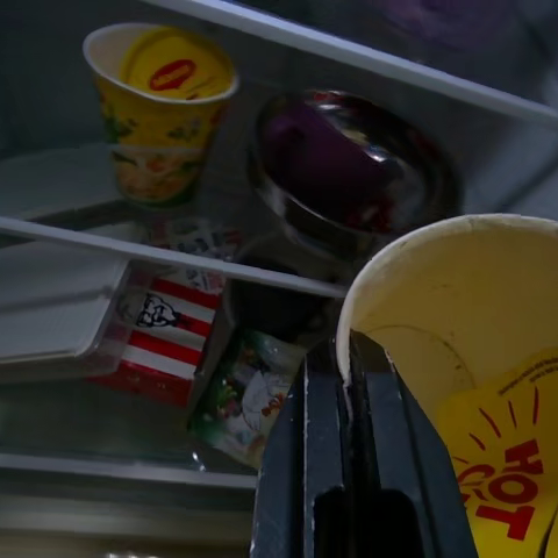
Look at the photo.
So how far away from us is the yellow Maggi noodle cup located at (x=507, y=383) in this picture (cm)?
about 14.4 centimeters
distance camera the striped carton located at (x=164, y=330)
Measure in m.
about 0.508 meters
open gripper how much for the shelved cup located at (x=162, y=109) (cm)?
about 9.6 centimeters
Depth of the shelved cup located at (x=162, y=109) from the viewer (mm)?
about 313 millimeters
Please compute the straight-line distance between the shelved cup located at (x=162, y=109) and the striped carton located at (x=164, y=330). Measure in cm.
about 26.4 centimeters
